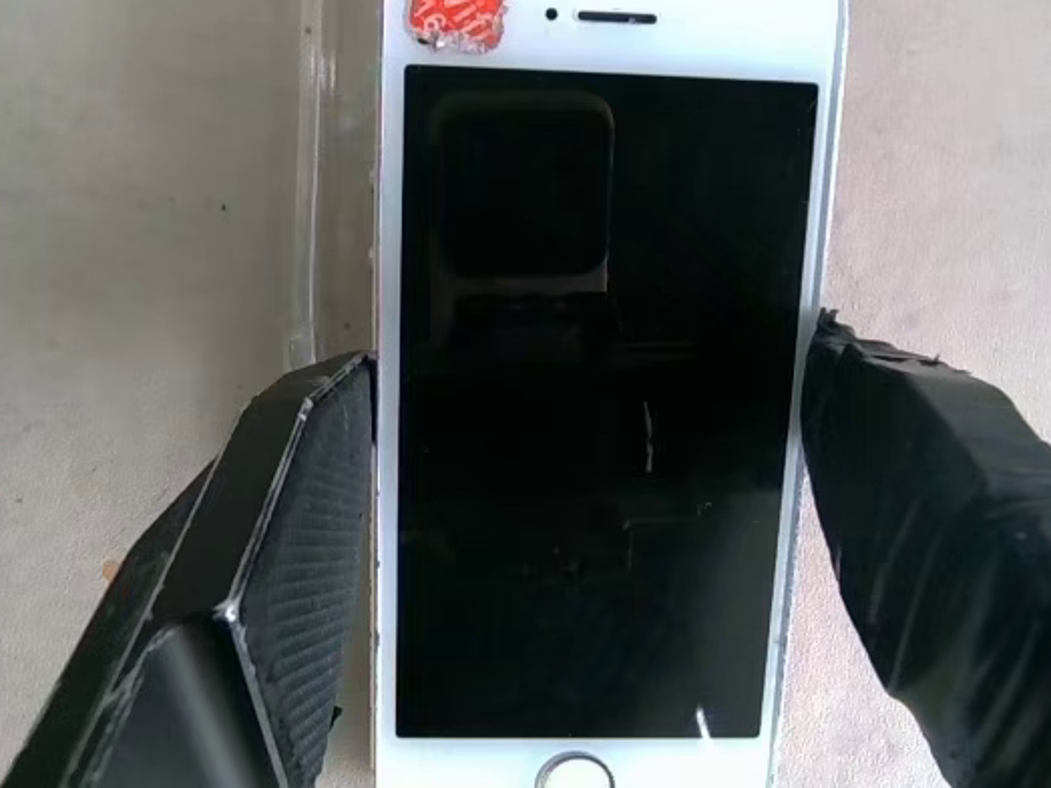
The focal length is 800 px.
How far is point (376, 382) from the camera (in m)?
0.097
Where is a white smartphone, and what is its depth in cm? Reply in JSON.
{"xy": [611, 103], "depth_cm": 9.6}
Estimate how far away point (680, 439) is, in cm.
9.7
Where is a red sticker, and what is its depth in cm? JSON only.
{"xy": [455, 3], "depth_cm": 9.4}
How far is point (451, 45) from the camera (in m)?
0.095
